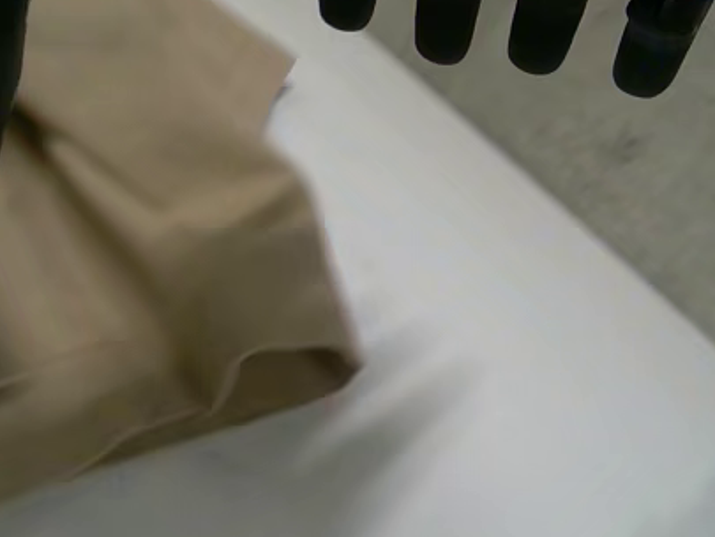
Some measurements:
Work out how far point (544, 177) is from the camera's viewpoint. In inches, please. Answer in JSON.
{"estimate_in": 25.4}
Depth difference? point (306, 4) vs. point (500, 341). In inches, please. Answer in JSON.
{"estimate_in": 12.0}
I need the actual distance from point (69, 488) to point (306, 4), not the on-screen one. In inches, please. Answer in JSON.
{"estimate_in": 22.9}
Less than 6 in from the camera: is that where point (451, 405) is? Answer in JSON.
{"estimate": false}
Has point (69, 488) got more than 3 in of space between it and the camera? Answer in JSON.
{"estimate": true}
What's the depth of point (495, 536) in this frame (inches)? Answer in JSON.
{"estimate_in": 9.7}
